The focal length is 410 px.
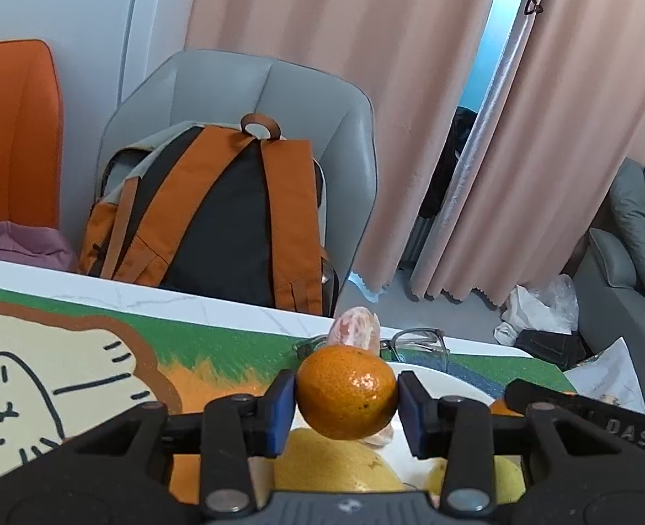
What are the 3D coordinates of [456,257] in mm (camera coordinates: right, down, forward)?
(564, -25, 1670)

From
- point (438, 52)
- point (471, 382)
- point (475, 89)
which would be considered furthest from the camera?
point (475, 89)

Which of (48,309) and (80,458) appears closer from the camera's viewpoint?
(80,458)

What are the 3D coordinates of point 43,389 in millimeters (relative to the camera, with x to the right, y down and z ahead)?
(-199, 86, 231)

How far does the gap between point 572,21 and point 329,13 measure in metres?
0.885

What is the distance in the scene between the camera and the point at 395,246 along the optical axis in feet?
5.311

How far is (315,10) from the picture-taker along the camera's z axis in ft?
3.655

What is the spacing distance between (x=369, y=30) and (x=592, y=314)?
1.491m

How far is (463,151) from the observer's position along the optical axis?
58.19 inches

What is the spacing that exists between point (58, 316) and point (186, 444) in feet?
0.891

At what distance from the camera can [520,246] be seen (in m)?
1.683

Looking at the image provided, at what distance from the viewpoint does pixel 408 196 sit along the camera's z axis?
150.1 cm

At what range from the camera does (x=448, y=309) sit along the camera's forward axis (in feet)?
5.819

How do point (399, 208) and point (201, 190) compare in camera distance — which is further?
point (399, 208)

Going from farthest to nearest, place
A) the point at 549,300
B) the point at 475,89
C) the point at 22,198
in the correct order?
the point at 549,300 > the point at 475,89 > the point at 22,198

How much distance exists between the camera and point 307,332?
352 millimetres

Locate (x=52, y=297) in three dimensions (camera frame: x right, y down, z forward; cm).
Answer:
(-23.8, 2.7, 30.2)

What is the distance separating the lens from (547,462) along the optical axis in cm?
6.6

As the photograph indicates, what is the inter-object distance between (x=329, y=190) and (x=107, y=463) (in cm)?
58.3

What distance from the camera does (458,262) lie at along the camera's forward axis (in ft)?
5.592

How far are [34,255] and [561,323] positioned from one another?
1.958m

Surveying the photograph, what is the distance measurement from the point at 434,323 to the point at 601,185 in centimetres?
102.5
